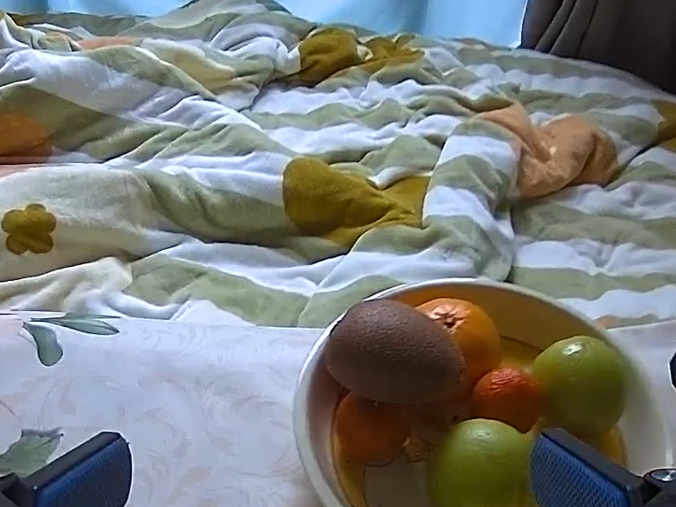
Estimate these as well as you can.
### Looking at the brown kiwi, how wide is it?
About 0.061 meters, judging by the image.

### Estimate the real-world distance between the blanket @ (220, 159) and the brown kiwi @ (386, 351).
approx 0.546 meters

